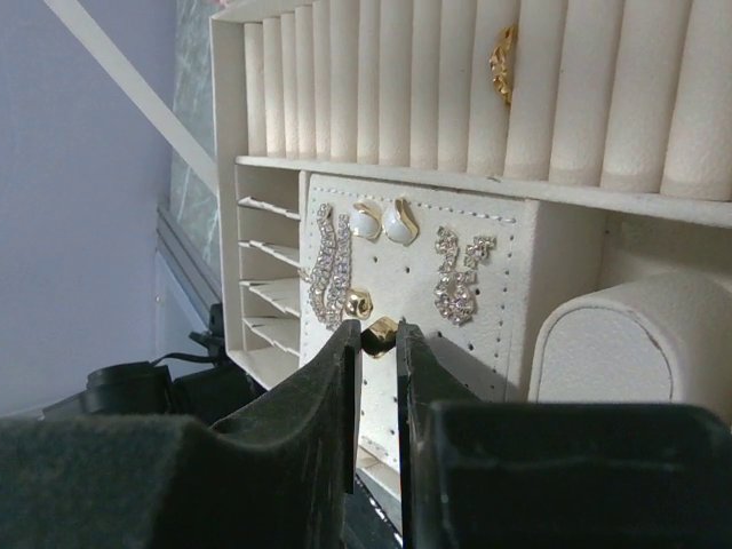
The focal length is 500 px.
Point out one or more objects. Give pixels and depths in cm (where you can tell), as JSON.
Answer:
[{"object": "gold ring", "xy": [502, 64]}, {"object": "gold stud", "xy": [358, 304], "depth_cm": 17.4}, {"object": "small gold earring", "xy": [380, 336], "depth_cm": 15.7}]

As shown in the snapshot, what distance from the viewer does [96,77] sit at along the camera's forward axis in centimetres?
51.0

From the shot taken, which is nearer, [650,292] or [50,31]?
[650,292]

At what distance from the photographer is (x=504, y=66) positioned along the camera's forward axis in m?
0.122

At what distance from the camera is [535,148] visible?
12.1 centimetres

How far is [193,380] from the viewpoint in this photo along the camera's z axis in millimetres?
414

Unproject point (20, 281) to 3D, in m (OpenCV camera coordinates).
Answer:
(-0.384, 0.008, 0.578)

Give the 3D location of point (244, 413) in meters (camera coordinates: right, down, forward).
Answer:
(-0.020, 0.023, 0.083)

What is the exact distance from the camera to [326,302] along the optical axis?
19.1 centimetres

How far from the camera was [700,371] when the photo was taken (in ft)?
0.286

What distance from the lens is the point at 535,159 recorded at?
122 mm

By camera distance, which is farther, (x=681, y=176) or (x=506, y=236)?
(x=506, y=236)

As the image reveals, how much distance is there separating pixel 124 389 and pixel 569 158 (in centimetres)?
35.3

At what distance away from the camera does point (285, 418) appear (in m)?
0.079

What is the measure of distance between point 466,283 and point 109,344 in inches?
26.22

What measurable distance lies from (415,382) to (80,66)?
54.3 cm

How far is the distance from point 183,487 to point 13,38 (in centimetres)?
56.9

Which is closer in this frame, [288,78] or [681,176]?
[681,176]
